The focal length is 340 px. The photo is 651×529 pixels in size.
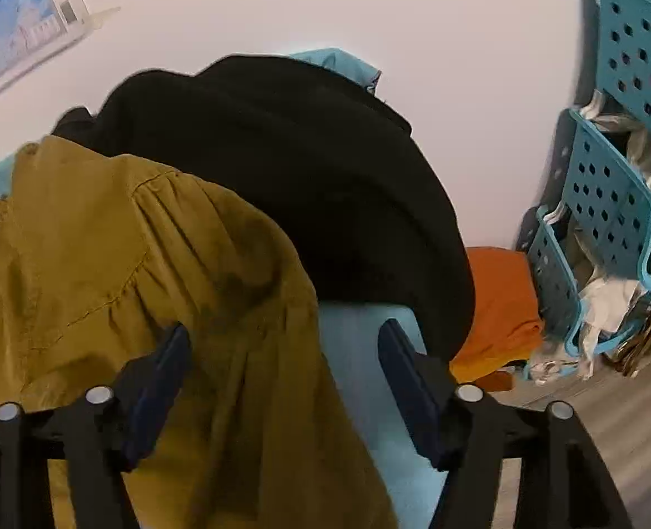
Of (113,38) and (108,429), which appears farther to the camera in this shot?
(113,38)

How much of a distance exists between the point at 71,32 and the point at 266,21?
0.675 ft

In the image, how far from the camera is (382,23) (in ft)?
0.939

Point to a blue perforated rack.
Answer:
[614,226]

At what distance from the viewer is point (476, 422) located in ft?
0.220

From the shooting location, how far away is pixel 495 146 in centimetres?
42.0

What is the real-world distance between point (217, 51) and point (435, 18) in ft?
0.773

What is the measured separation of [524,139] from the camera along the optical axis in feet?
1.353

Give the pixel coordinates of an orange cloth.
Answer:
(500,315)

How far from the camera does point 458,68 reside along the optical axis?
33.3cm

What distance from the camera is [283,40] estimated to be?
292mm

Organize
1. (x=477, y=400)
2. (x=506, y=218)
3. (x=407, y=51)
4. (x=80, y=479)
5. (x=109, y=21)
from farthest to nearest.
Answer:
(x=506, y=218)
(x=407, y=51)
(x=109, y=21)
(x=477, y=400)
(x=80, y=479)

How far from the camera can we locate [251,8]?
25.6 cm

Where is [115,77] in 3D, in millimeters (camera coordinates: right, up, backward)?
(-221, 205, -278)

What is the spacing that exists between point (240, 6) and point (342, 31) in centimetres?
10.6

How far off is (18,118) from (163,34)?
8.93 inches

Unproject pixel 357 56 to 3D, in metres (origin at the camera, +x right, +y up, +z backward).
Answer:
(0.041, 0.220, -0.316)

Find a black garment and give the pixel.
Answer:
(309, 170)

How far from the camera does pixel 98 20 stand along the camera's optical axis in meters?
0.216

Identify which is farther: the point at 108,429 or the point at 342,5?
the point at 342,5
